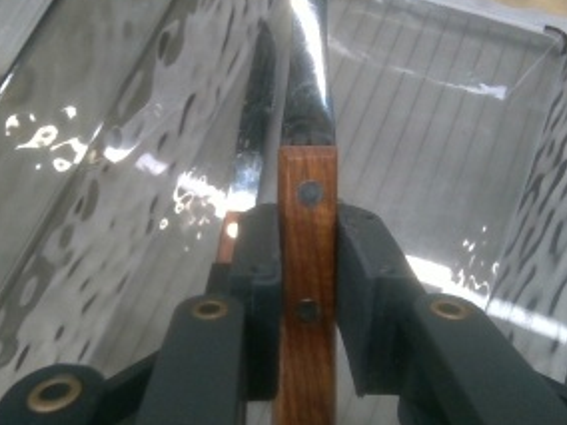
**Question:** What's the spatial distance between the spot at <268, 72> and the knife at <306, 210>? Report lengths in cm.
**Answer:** ~15.5 cm

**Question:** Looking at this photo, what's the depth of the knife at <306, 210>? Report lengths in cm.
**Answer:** I'd estimate 8.5 cm.

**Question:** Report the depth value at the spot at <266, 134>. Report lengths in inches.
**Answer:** It's about 8.3 in away.

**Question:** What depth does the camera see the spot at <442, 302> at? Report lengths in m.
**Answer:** It's roughly 0.069 m from the lens.

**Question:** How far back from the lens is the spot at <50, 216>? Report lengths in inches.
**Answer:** I'd estimate 5.1 in.

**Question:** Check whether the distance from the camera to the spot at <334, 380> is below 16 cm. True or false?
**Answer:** true

